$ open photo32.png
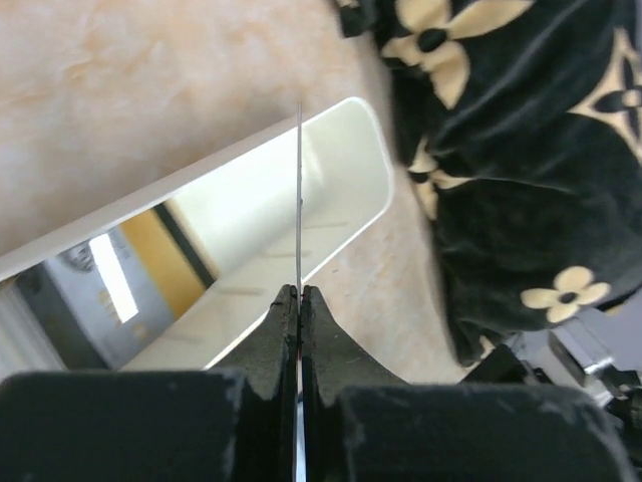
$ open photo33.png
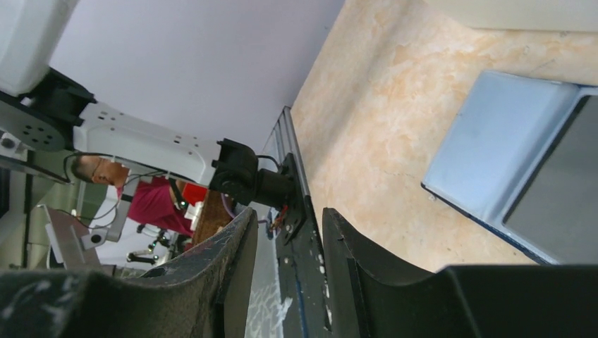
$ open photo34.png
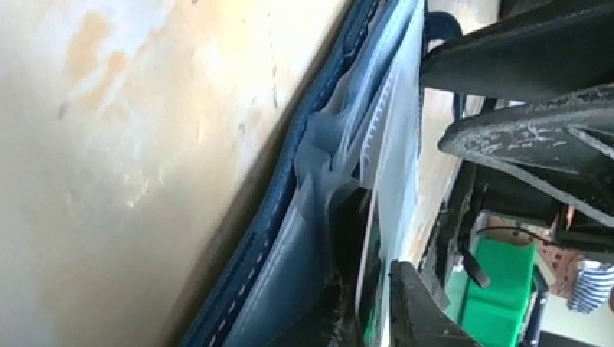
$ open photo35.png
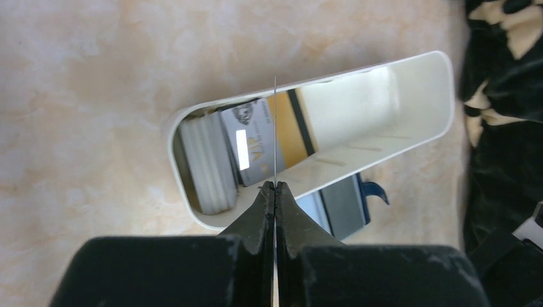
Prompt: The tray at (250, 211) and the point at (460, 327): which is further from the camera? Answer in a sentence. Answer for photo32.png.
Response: The point at (460, 327) is farther.

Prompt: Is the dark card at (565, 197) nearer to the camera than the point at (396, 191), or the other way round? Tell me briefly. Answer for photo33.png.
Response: The dark card at (565, 197), it seems.

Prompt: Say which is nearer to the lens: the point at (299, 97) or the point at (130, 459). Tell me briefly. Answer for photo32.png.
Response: Should be the point at (130, 459).

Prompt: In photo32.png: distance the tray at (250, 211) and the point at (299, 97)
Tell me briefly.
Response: Approximately 13.1 cm.

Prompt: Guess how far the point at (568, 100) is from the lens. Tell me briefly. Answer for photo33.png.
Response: Close to 17.6 cm.

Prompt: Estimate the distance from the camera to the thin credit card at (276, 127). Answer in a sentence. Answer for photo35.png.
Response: It's about 31.3 cm away.

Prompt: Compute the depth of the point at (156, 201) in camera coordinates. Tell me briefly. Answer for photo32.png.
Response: About 25.6 cm.

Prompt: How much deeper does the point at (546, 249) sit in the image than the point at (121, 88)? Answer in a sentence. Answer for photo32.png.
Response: The point at (546, 249) is 24.9 cm farther back.

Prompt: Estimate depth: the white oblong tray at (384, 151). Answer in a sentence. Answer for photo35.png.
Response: I'd estimate 31.5 cm.

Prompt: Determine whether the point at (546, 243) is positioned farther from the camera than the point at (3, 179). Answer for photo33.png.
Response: no

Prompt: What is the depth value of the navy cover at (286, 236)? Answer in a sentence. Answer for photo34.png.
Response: That's 11.1 cm.

